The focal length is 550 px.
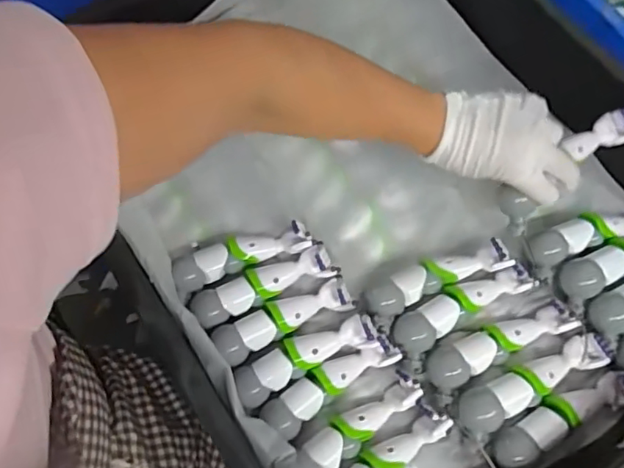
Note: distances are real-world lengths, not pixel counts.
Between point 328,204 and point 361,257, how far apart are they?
0.206 ft

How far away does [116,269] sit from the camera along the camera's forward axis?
3.657 feet

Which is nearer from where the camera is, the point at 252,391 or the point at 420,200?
the point at 252,391

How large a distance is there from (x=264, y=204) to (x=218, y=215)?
4.8 cm

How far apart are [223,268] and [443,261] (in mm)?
202

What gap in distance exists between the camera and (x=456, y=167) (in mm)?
490

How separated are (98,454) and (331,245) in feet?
0.923

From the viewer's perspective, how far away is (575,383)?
48.5 centimetres

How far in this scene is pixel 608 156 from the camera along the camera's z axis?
0.603 metres

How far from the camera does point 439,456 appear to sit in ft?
1.488

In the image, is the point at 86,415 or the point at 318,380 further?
the point at 318,380

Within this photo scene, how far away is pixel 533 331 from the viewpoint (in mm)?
495

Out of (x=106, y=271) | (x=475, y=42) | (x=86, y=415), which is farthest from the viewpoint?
(x=106, y=271)

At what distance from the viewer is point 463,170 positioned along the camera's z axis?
49.0cm

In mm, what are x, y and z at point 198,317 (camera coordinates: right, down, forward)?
(-102, 75, 483)

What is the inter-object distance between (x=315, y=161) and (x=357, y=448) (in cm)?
27.9

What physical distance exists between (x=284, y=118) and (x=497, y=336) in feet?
0.906

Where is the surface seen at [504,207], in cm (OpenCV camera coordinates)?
(17.5, -2.3, 52.3)

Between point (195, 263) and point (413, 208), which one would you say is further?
point (413, 208)

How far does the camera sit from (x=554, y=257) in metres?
0.521

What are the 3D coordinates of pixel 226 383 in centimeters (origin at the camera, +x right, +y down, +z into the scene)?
(-7.4, 12.8, 45.7)

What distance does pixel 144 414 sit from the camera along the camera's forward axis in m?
0.473

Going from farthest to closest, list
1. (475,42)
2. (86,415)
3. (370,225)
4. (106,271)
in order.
1. (106,271)
2. (475,42)
3. (370,225)
4. (86,415)
